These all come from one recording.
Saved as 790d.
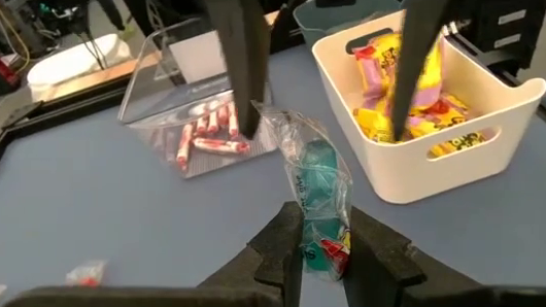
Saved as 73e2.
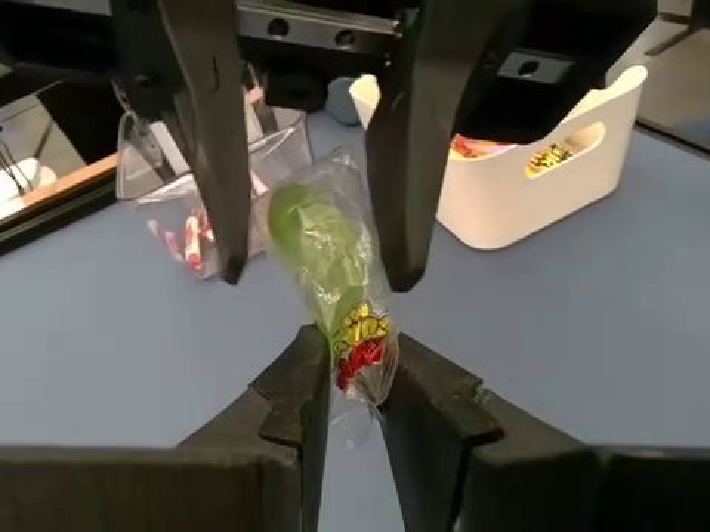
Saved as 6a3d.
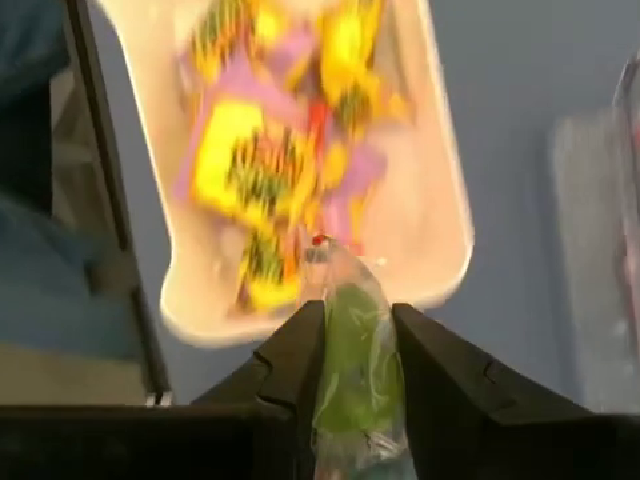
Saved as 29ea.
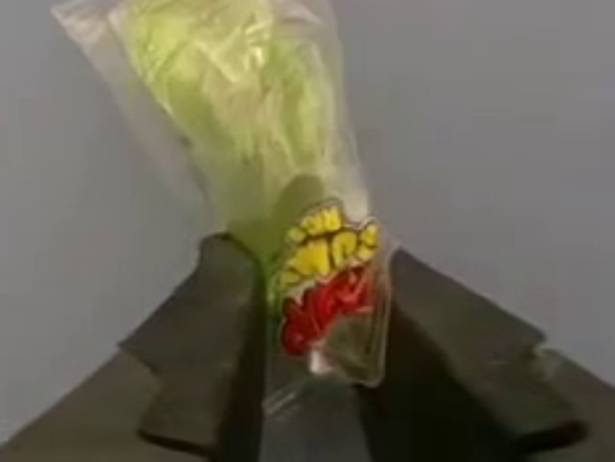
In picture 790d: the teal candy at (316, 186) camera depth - 9.9 cm.
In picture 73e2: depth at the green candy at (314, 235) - 12.3 cm.
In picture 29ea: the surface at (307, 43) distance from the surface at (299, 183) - 2.1 cm.
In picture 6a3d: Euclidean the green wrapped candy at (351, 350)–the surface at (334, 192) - 14.0 cm.
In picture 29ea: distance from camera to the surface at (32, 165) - 11.7 cm.
